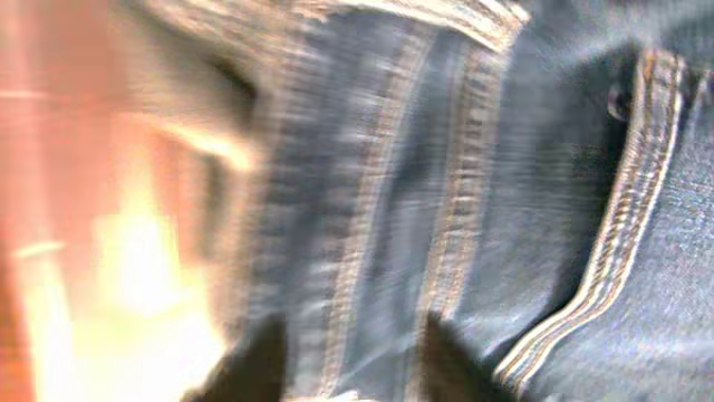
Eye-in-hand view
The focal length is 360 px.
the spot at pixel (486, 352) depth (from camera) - 19 centimeters
